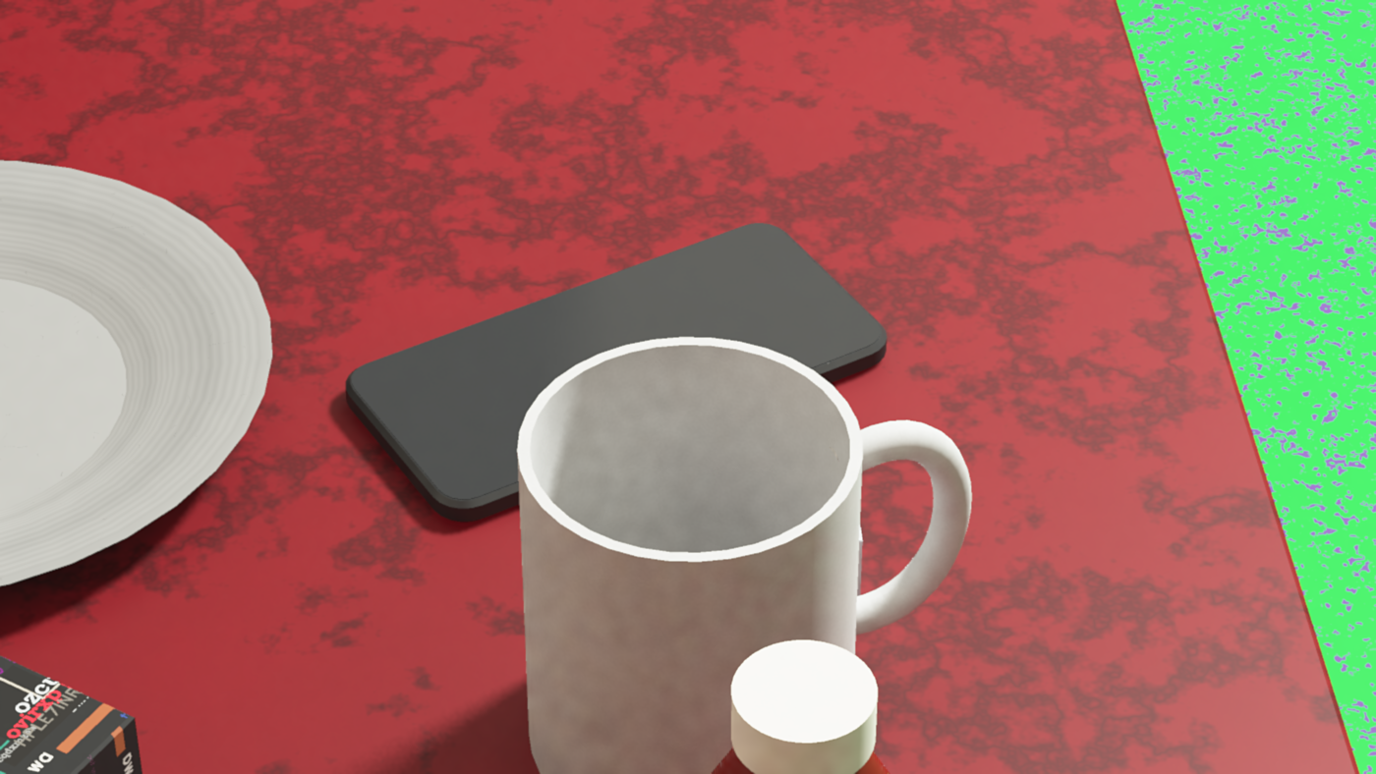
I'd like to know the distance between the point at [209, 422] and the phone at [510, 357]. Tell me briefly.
Roughly 3.6 in.
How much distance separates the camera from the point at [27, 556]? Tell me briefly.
Roughly 39.7 in from the viewpoint.
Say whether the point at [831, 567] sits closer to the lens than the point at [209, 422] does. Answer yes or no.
yes
